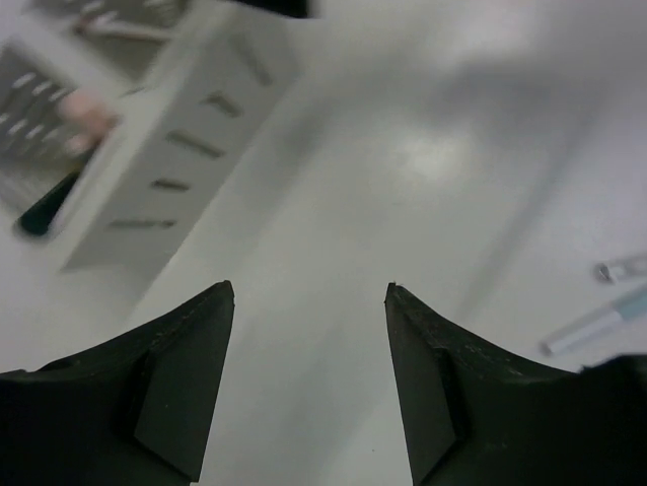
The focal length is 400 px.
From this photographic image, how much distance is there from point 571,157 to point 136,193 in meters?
0.30

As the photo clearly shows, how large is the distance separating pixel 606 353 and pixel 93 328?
16.56 inches

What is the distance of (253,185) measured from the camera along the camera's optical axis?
1.075ft

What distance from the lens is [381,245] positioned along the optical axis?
0.32 m

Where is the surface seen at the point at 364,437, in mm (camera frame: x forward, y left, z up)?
(323, -34, -159)

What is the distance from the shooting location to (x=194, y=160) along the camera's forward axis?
251 millimetres

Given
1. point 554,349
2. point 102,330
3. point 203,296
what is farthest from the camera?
point 102,330

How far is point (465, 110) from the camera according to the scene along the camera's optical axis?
1.003ft

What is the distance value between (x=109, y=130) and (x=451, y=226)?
0.24 meters

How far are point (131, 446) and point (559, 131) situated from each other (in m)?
0.33

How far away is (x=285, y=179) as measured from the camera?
32.4cm

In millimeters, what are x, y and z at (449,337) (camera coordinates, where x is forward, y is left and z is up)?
(92, -29, -22)

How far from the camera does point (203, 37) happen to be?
0.646 ft

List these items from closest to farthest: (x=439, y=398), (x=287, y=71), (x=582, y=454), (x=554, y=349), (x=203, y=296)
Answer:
(x=582, y=454) → (x=439, y=398) → (x=203, y=296) → (x=287, y=71) → (x=554, y=349)

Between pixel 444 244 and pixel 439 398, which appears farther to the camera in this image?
pixel 444 244

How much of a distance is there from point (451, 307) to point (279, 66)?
21.8 cm

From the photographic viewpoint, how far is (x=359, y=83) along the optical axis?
31.5cm

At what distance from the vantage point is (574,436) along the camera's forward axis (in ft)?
0.14

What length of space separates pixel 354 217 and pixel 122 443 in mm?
261

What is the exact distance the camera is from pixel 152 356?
0.08m

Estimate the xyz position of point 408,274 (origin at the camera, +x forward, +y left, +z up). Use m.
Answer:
(0.315, -0.067, -0.025)

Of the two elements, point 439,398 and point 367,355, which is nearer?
point 439,398

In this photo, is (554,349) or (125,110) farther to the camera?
(554,349)
